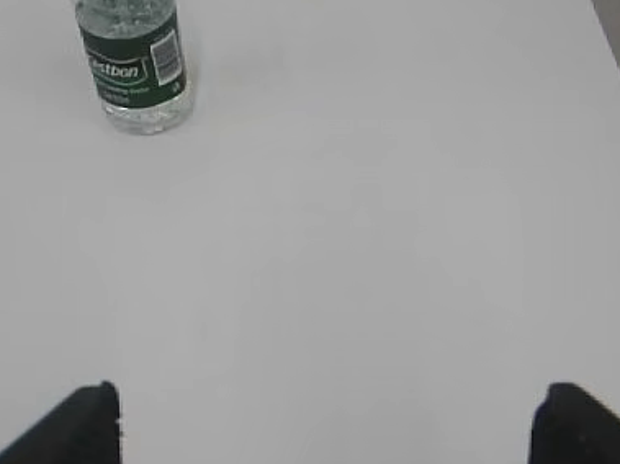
Question: I need to know: is point [429, 113] over 10 inches from the camera? Yes or no?
Answer: yes

Question: How far apart are point [26, 255] and point [167, 84] in real space, point to point? Tell me briefly.
Answer: Estimated: 5 inches.

Question: I want to know how far point [203, 196] is from the camera. Tell me briefly.
Answer: Roughly 19 inches from the viewpoint.

Question: Please tell me whether point [66, 205] or point [363, 358] is farther from the camera. Tell me briefly.
Answer: Point [66, 205].

Question: If I drew a straight line from point [293, 79] to point [363, 358], how long would it be? Tell me briefly.
Answer: About 9 inches apart.

Question: Estimate how far from the lens point [26, 255] is. Tell me briefly.
Answer: The depth is 18 inches.

Question: Tell me how far into the scene point [167, 84] sits, measured from the camera. Tell me briefly.
Answer: 20 inches from the camera.

Question: What's the range from the camera to point [293, 79]? Tell me briefly.
Answer: It's about 22 inches away.

